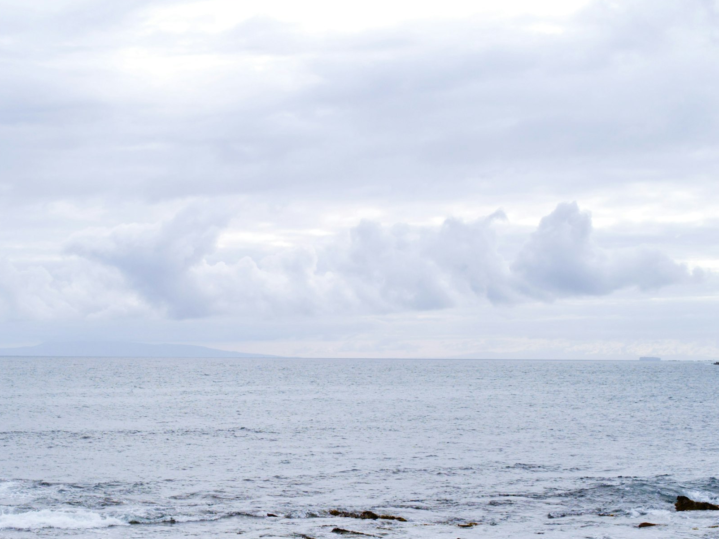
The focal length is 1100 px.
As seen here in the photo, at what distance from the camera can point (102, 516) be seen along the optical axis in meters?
38.2

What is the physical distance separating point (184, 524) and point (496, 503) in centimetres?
1275

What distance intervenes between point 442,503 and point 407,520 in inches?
187

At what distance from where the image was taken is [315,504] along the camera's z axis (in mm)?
42260

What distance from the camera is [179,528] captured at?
3631cm

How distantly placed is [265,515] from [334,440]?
106ft

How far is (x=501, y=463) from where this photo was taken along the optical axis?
57560mm

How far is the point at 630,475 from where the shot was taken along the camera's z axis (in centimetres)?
5208

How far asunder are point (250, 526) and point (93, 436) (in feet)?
119

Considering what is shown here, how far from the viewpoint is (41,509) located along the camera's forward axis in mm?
39517

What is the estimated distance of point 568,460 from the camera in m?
59.6

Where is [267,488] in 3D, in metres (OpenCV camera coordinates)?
(-4.04, 9.63, 47.19)

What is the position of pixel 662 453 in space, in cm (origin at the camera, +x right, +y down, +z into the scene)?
(1726, 1070, 6383)

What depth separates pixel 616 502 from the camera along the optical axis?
43.7 m

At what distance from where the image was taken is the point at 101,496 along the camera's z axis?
143 feet

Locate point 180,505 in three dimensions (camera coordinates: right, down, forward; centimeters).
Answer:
(-693, 920, 4147)
